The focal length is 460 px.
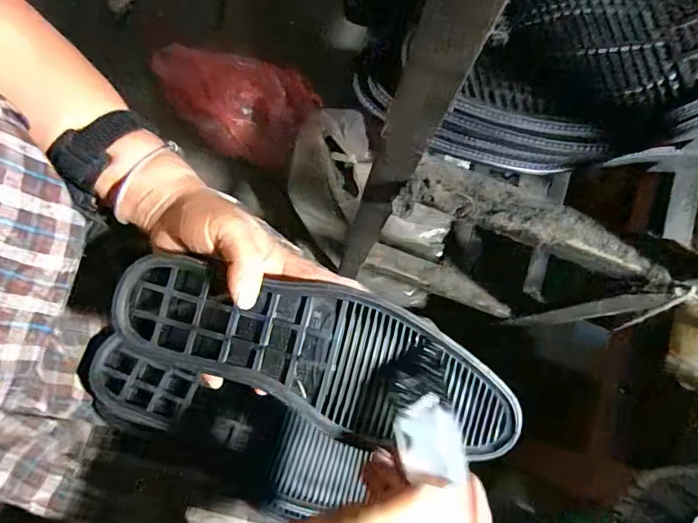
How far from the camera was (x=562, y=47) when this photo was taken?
26.3 cm

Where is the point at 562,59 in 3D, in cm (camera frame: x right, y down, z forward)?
(12.3, -11.6, 26.2)

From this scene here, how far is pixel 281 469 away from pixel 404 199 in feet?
0.817

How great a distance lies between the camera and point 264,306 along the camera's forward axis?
12.10 inches

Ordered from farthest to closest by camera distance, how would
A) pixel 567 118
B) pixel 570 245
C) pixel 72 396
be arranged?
pixel 72 396, pixel 570 245, pixel 567 118

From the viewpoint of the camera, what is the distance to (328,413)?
303mm

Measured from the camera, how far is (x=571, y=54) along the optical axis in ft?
0.860

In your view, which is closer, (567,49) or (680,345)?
(567,49)

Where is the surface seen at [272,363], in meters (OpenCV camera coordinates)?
(-0.051, 0.068, 0.304)

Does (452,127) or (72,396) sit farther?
(72,396)

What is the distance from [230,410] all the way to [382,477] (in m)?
0.156

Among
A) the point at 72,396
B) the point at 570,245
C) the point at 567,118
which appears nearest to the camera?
the point at 567,118

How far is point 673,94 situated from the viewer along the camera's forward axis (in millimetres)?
247

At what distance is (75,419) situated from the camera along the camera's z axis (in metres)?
0.363

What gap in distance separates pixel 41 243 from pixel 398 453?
0.246m

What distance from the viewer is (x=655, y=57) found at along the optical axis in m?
0.252

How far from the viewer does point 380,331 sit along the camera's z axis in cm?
30.8

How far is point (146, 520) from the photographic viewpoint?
346 millimetres

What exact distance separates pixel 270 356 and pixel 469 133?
191mm

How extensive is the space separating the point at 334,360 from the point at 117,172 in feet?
0.674

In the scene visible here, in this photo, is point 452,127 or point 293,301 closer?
point 452,127

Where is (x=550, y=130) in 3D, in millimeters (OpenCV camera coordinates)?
(114, -74, 257)

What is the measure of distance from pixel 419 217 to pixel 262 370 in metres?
0.449
